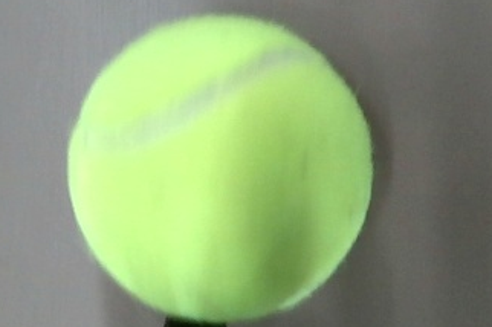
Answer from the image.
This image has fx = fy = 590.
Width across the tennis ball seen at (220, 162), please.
7.5 centimetres
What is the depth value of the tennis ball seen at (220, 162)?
12.8 centimetres
